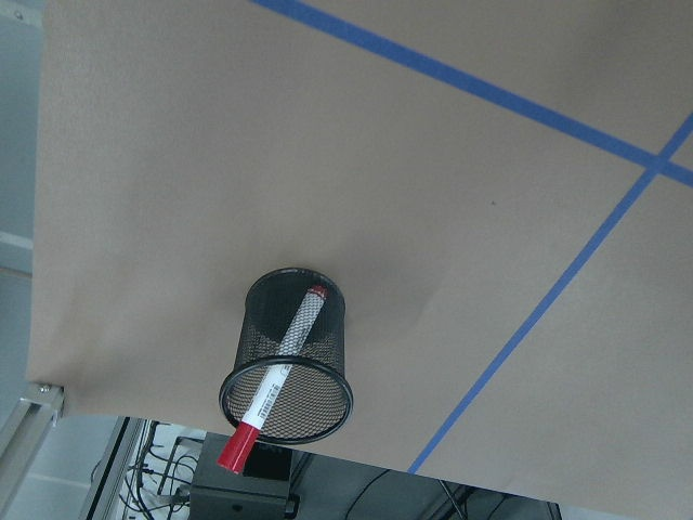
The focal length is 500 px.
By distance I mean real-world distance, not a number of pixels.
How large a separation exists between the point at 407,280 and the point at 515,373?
0.159 metres

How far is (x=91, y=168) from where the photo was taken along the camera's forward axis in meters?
0.344

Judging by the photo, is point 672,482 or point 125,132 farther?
point 672,482

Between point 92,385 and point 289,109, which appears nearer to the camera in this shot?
point 289,109

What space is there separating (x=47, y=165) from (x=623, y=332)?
48.0cm

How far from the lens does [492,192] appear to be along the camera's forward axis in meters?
0.361

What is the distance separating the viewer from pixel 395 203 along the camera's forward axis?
365 mm

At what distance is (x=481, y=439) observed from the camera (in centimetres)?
53.7

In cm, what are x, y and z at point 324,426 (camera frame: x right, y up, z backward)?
(-1.6, -12.0, -36.7)

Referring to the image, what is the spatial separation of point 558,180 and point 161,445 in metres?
1.705

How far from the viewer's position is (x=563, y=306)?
0.428 meters

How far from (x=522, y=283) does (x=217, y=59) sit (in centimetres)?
28.4

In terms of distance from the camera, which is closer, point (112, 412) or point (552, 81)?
point (552, 81)

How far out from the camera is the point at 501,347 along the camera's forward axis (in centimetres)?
45.6

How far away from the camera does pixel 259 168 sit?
347 millimetres

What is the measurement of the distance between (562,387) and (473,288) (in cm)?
16.4

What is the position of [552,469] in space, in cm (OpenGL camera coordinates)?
(23.6, -23.7, -57.4)

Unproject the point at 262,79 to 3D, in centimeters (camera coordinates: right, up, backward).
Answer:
(-5.2, 11.3, -31.1)

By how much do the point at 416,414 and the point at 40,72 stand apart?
0.426m

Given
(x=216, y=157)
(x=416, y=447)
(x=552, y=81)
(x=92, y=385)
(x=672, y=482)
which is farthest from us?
(x=672, y=482)

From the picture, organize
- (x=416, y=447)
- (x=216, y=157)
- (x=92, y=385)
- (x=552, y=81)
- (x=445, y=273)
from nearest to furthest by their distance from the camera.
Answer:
(x=552, y=81)
(x=216, y=157)
(x=445, y=273)
(x=92, y=385)
(x=416, y=447)

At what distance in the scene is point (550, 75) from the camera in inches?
12.32

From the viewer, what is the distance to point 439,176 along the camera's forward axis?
0.353 meters
